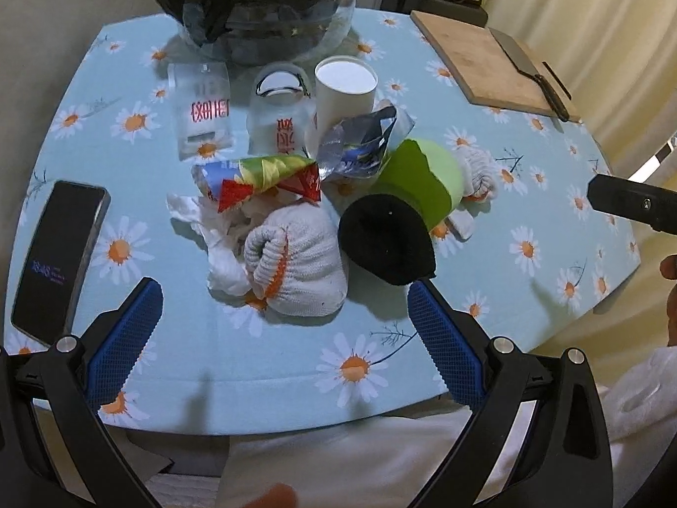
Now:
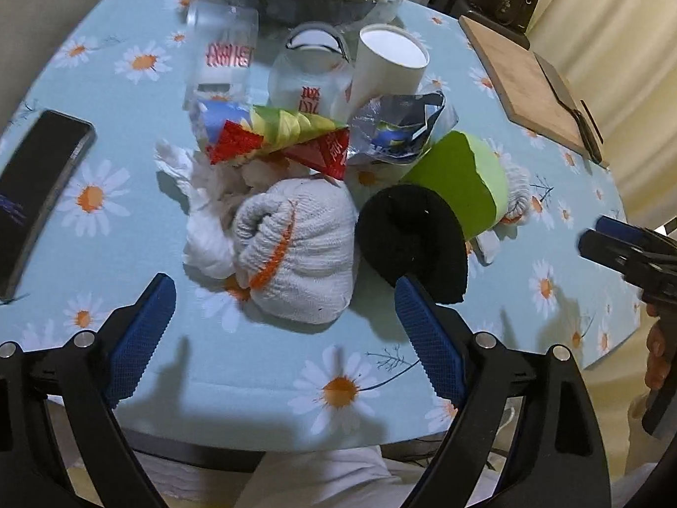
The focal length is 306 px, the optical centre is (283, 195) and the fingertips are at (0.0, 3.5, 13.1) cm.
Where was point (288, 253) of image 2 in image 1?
[288, 265]
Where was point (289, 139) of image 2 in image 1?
[272, 181]
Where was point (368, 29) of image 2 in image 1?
[323, 63]
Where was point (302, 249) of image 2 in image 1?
[298, 260]
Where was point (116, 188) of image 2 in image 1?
[138, 238]
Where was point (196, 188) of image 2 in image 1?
[208, 229]
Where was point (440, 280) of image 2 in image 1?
[413, 264]
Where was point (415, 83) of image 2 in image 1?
[369, 103]
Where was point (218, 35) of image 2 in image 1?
[196, 90]
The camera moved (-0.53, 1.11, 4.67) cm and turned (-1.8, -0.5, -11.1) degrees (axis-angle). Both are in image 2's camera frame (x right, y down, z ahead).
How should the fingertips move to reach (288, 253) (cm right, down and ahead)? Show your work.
Match in image 1: (288, 265)
Lens distortion: small
Corrected for the turn = (288, 265) rotated by (1.8, 0.5, 11.1) degrees = (278, 255)
Disparity in x = 278 - 288 = -10 px
Pixels from centre = 278 - 283 = -5 px
Depth = (focal length * move right - pixels from centre * move ahead) / disparity = (306 * (-0.53) - (-5) * 4.67) / (-10) = (-162.18 - (-23.35)) / (-10) = -138.83 / (-10) = 13.9 cm
Right of the camera = (x - centre x) * depth / focal length = (288 - 283) * 13.9 / 306 = 0.2 cm
Down from the camera = (y - centre y) * depth / focal length = (253 - 195) * 13.9 / 306 = 2.6 cm
From the fingertips = (right, down, depth) - fingertips = (0.2, 2.6, 13.9) - (0.0, 3.5, 13.1) = (0.2, -0.9, 0.8) cm
Between the fingers? maybe
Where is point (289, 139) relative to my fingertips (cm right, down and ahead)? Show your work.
Match in image 1: (272, 181)
Lens distortion: small
Corrected for the turn = (272, 181) rotated by (1.8, 0.5, 11.1) degrees = (278, 170)
Disparity in y = 170 - 139 = 31 px
Pixels from centre = 170 - 195 = -25 px
Depth = (focal length * move down - pixels from centre * move ahead) / disparity = (306 * 1.11 - (-25) * 4.67) / 31 = (339.66 - (-116.75)) / 31 = 456.41 / 31 = 14.7 cm
Right of the camera = (x - centre x) * depth / focal length = (289 - 283) * 14.7 / 306 = 0.3 cm
Down from the camera = (y - centre y) * depth / focal length = (139 - 195) * 14.7 / 306 = -2.7 cm
From the fingertips = (right, down, depth) - fingertips = (0.3, -2.7, 14.7) - (0.0, 3.5, 13.1) = (0.3, -6.2, 1.6) cm
Between the fingers? no
